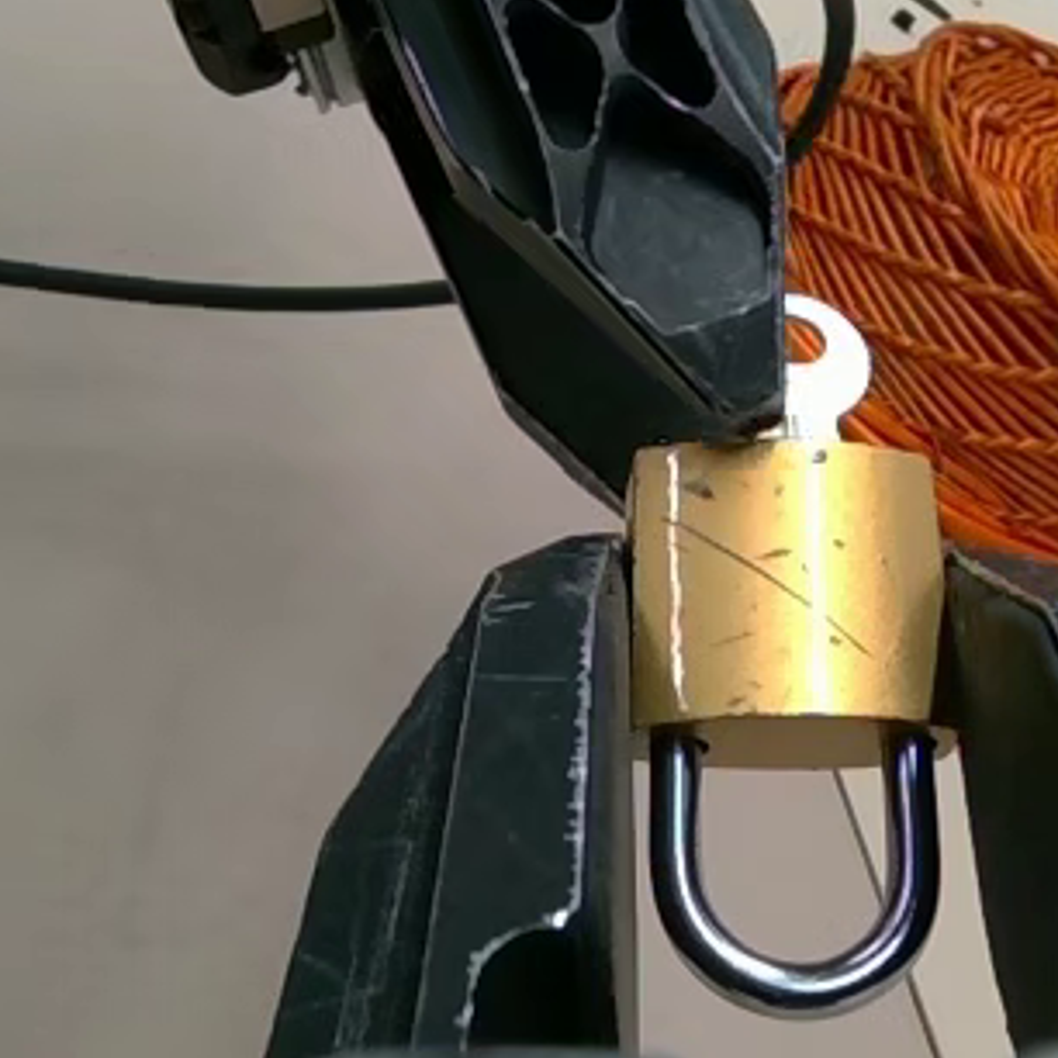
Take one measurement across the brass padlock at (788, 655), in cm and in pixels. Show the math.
Physical size ≈ 4.3 cm
Edge pixels: (784, 430), (795, 1014)
Size in pixels = √((795 - 784)² + (1014 - 430)²) = 584 px
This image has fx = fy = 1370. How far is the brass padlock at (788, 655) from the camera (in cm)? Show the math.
Depth = focal length · physical size / size in pixels = 1370 · 4.3 / 584 = 10.1 cm
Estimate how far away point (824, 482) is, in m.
0.105
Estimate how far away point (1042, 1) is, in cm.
84.8
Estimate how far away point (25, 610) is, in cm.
27.0
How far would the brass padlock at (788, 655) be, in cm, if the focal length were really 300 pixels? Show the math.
Depth = focal length · physical size / size in pixels = 300 · 4.3 / 584 = 2.2 cm
